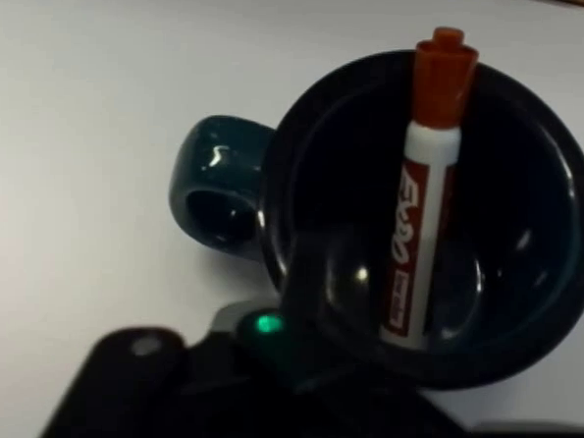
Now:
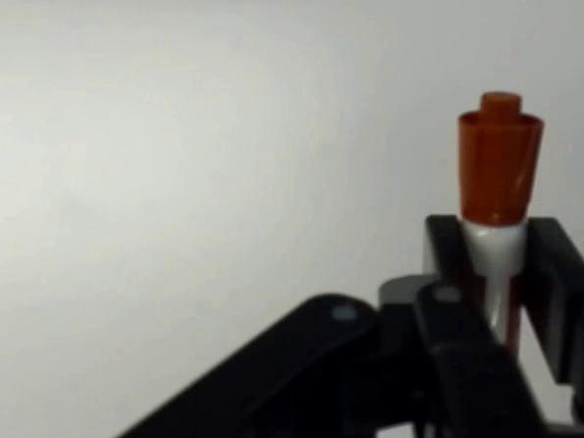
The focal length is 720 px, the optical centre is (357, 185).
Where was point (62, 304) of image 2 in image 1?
out of view
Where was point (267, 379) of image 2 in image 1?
on the gripper
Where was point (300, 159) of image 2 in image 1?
out of view
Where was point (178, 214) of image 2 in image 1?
out of view
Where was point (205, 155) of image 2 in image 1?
out of view
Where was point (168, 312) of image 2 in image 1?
out of view
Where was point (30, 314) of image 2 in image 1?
out of view
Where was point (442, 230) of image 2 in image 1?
on the gripper
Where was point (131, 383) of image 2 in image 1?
out of view
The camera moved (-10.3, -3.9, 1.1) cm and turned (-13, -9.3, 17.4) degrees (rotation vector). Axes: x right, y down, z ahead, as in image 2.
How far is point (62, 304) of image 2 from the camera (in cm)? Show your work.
Same point in image 1: out of view, so can't triangulate
Depth ≈ 29.2 cm
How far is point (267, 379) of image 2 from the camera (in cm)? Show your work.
Same point in image 1: it moves with the camera, so can't triangulate
Depth ≈ 10.3 cm
